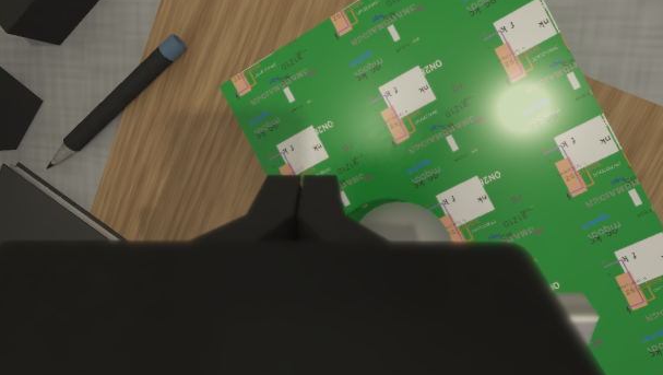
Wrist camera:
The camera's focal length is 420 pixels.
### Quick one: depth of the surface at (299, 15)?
I'd say 0.198 m.

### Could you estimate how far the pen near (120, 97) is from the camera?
Roughly 0.212 m.

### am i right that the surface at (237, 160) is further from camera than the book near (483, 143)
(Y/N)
Y

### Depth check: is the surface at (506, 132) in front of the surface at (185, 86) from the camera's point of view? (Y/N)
Y

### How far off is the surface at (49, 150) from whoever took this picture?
Its depth is about 0.236 m.

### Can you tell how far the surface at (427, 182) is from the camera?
0.188 m, roughly.

